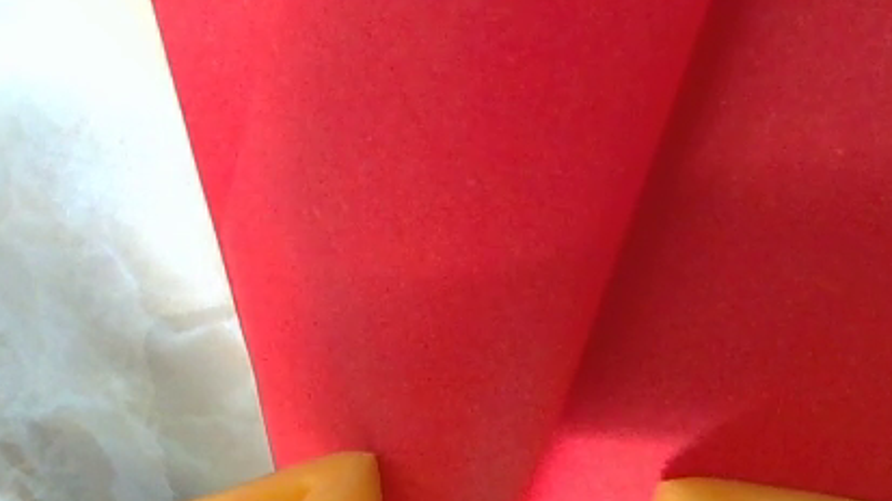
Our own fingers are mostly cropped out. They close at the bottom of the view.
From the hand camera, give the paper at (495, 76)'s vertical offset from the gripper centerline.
up: 4.8 centimetres
